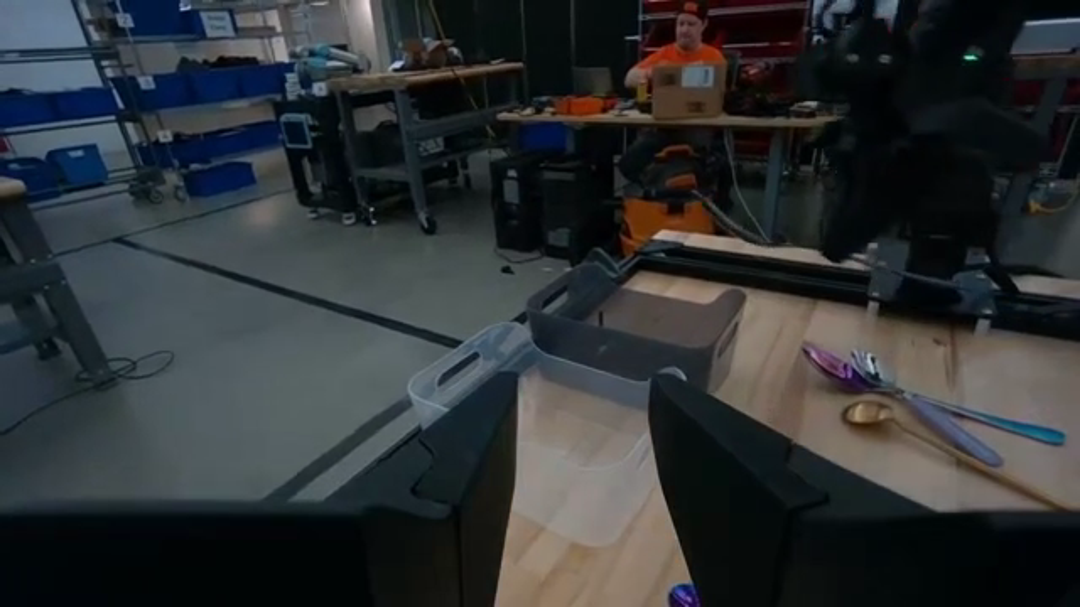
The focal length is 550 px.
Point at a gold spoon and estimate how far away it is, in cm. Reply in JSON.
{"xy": [864, 413], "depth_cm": 49.0}
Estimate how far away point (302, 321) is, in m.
2.670
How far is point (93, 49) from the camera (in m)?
4.639
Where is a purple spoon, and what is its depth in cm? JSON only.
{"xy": [834, 368], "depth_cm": 53.8}
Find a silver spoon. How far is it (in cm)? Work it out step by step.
Pixel: (935, 418)
Edge pixels: (852, 354), (994, 466)
Span in pixels = √((994 − 852)² + (466 − 354)²) = 181 px
Actual span ≈ 15.6 cm
Distance = focal length × actual span / span in pixels = 550 × 15.6 / 181 = 47.4 cm
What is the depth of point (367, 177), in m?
3.970
